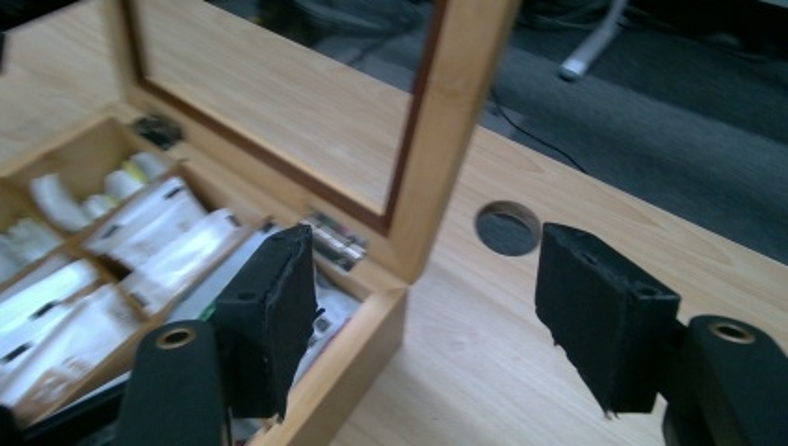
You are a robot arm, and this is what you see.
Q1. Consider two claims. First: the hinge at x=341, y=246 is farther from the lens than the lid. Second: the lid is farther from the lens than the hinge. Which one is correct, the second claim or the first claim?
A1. the second claim

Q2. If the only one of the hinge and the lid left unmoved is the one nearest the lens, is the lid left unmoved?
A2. no

